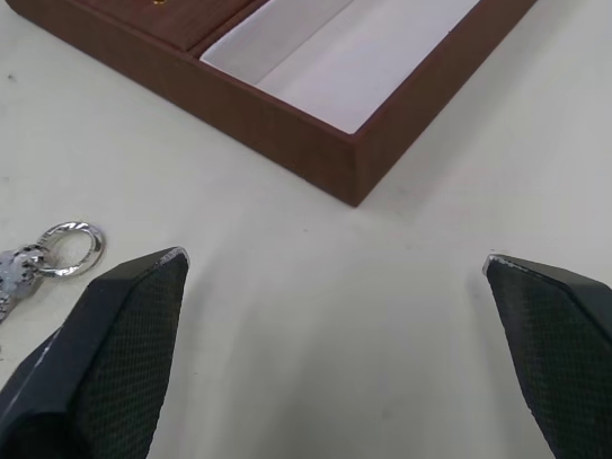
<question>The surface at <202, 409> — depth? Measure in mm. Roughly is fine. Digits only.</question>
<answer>105</answer>
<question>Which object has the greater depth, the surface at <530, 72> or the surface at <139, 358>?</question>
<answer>surface at <530, 72></answer>
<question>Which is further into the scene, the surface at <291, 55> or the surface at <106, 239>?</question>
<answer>surface at <291, 55></answer>
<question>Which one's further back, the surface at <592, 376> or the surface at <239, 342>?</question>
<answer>surface at <239, 342></answer>
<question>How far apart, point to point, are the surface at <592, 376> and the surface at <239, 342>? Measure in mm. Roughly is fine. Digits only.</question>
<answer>77</answer>
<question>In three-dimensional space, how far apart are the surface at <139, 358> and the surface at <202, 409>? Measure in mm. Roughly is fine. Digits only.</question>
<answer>40</answer>
